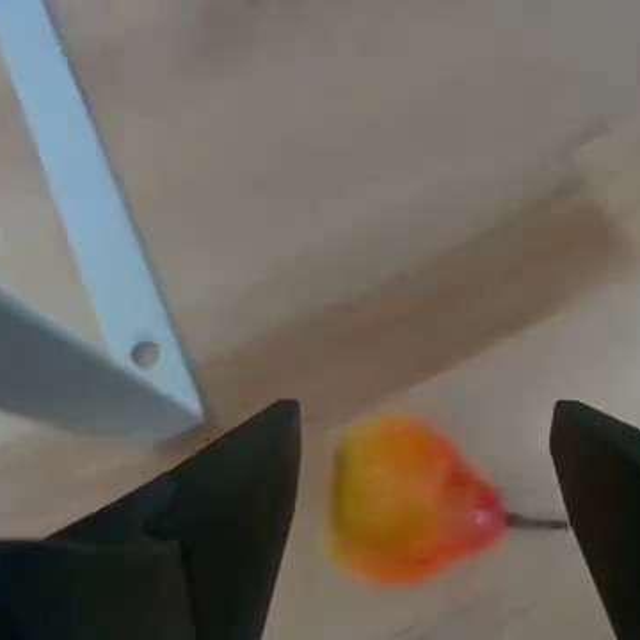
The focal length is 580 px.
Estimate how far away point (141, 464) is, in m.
0.125
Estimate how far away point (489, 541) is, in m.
0.115
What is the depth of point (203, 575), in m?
0.061
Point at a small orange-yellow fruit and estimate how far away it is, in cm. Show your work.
Position in the image: (404, 505)
Edges: (330, 530), (468, 463)
Span in pixels = √((468 - 330)² + (530 - 463)²) = 153 px
Physical span ≈ 3.0 cm
Distance = focal length · physical span / span in pixels = 580 · 3.0 / 153 = 11.4 cm
